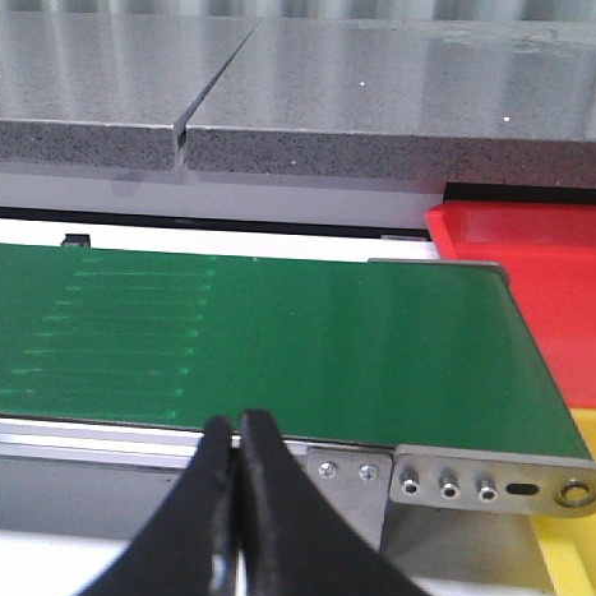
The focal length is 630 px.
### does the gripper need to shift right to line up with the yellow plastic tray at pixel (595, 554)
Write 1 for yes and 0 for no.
1

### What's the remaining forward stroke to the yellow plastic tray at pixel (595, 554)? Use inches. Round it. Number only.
5

